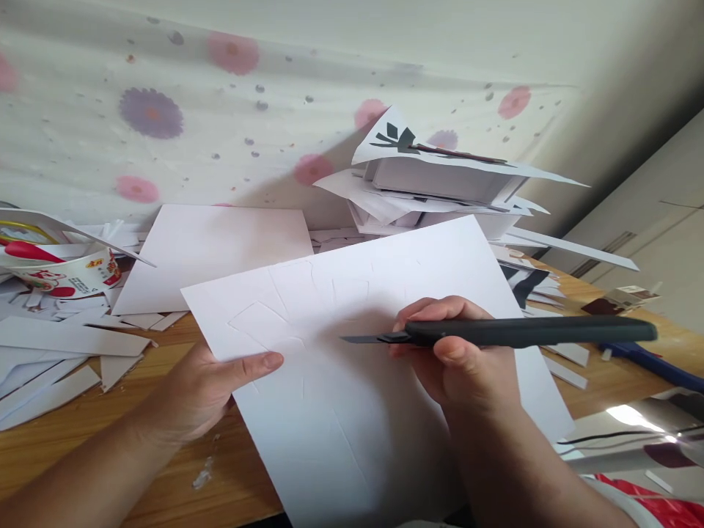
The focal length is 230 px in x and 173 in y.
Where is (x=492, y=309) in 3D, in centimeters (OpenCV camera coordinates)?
(14.8, 6.5, 27.1)

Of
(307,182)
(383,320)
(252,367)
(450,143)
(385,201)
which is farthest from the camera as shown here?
(450,143)

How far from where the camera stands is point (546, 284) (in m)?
0.582

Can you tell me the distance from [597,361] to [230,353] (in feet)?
1.792

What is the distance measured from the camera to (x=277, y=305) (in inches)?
7.27

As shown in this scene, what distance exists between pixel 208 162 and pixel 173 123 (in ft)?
0.305

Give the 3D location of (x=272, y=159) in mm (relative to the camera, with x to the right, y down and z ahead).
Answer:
(-177, -304, 479)

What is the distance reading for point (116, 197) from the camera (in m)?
0.423

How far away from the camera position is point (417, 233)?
24.4 centimetres

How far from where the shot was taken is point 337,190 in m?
0.409

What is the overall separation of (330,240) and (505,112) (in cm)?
57.3

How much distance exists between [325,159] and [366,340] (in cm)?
53.3

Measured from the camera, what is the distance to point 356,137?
1.655ft

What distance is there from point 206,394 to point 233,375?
2.1 cm

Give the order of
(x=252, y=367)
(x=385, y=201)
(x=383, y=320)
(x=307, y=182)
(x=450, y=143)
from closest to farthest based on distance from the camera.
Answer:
1. (x=252, y=367)
2. (x=383, y=320)
3. (x=385, y=201)
4. (x=307, y=182)
5. (x=450, y=143)

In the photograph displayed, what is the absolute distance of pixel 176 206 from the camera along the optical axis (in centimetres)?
47.0

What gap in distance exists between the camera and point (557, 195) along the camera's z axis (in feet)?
2.765

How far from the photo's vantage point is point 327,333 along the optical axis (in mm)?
200

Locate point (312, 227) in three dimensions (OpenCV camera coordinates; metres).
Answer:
(-0.114, -0.135, 0.621)

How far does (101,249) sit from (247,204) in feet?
1.001

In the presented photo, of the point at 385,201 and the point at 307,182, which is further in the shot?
the point at 307,182

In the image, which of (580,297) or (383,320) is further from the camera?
(580,297)

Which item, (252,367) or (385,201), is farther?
(385,201)
